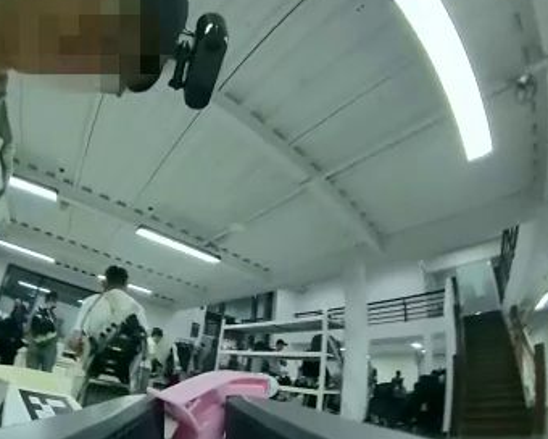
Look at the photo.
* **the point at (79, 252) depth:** 3.7 m.
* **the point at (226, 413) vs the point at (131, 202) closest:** The point at (226, 413).
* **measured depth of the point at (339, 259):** 3.8 m.
